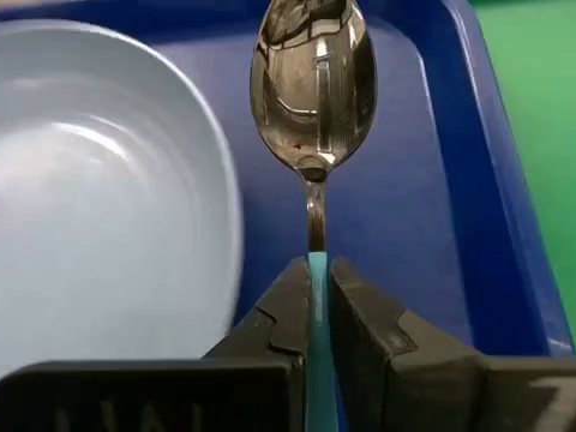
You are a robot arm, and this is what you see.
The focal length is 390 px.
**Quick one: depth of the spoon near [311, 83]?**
Close to 11.0 centimeters.

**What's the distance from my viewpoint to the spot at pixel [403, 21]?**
I'd estimate 19.6 centimeters.

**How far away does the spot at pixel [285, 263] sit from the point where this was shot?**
Around 15.7 centimeters.

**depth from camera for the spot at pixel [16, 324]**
It's 16.6 centimeters away.

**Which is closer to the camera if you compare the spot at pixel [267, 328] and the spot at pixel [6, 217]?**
the spot at pixel [267, 328]

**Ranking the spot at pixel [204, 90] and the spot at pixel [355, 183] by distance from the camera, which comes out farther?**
The spot at pixel [204, 90].

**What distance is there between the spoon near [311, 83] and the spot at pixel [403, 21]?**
Around 11.8 centimeters.

